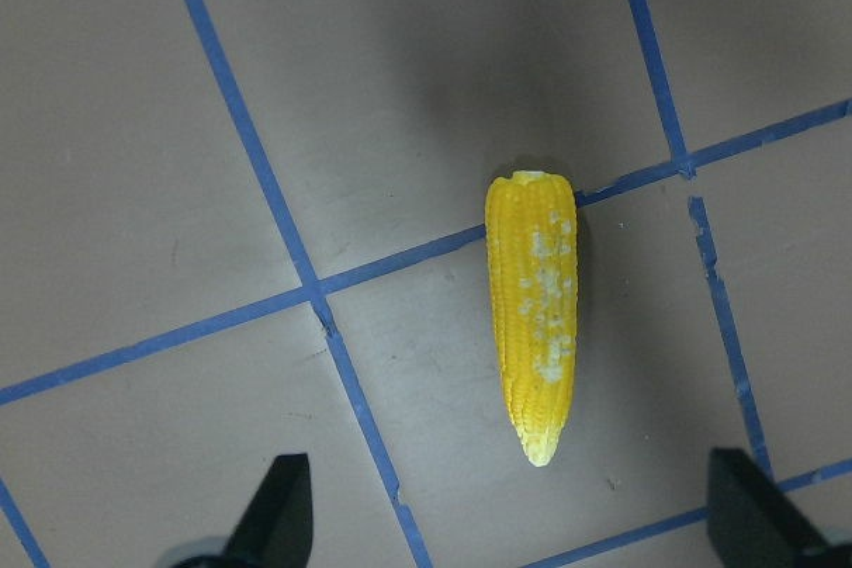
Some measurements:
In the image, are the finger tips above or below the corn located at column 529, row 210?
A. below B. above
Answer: A
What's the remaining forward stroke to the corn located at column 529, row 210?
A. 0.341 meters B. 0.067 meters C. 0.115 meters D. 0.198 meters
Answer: D
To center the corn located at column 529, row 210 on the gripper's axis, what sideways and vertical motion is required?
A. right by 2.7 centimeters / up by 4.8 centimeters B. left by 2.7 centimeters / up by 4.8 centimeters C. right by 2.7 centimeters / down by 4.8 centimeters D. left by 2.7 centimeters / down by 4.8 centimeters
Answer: A
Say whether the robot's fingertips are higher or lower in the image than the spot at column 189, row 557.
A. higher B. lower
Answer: A
